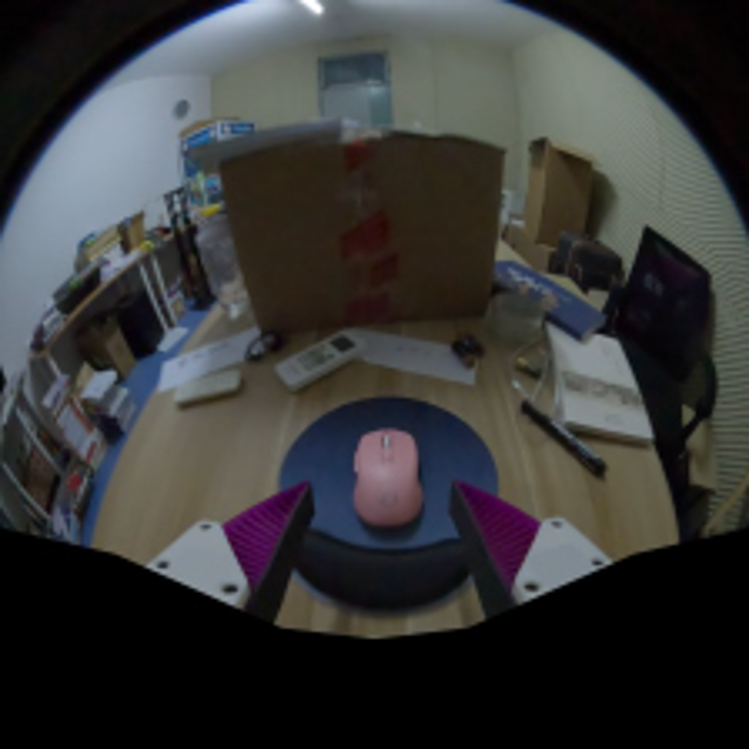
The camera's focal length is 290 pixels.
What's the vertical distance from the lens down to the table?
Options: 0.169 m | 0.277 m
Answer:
0.277 m
